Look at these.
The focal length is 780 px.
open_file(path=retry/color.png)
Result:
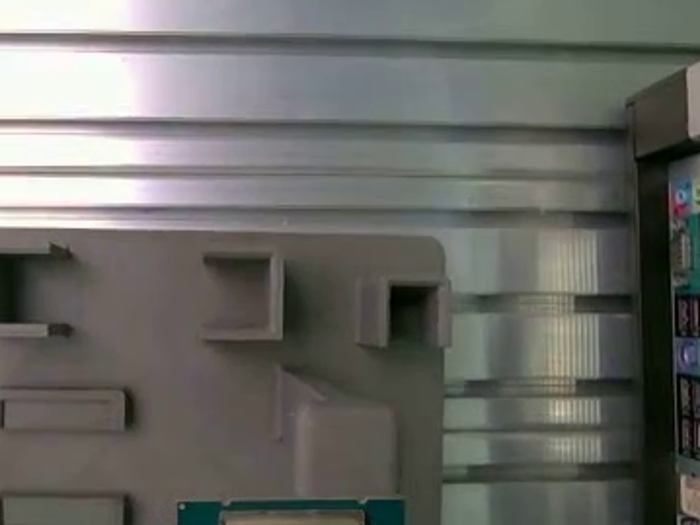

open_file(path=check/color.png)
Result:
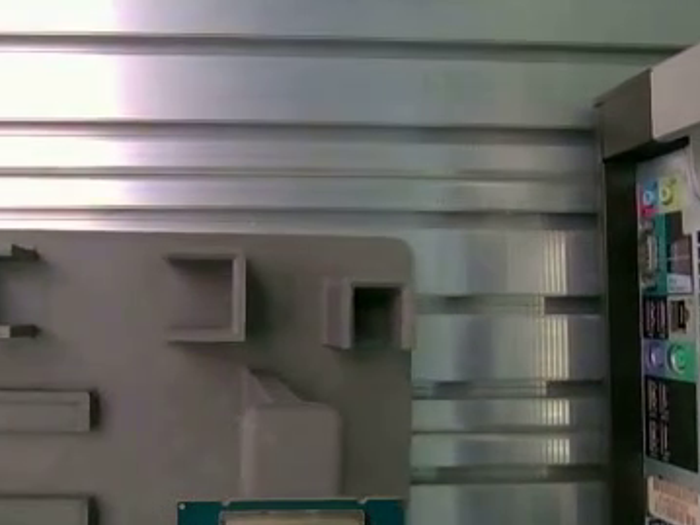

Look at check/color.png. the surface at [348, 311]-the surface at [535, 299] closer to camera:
The surface at [348, 311]
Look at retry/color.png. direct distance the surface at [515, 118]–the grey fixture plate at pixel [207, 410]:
20 cm
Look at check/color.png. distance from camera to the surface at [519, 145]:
38 cm
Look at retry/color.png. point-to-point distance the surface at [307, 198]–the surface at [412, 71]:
8 cm
